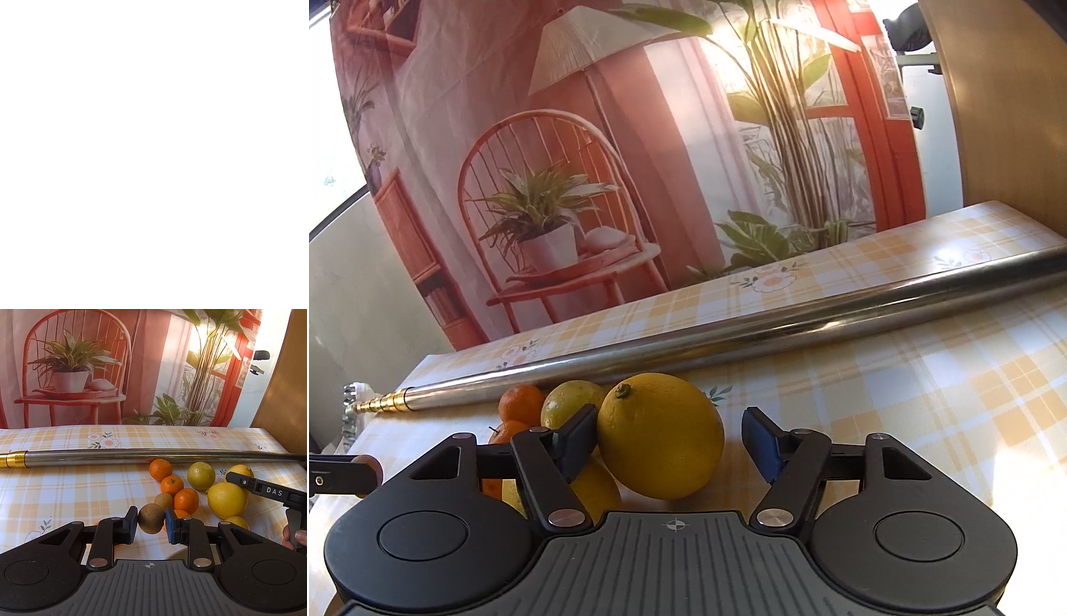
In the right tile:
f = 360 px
the large yellow lemon at (660, 433) camera depth (centimetres):
11.8
the large yellow lemon at (660, 433) span across (centimetres):
4.8
depth to the orange at (522, 402) (centimetres):
23.4
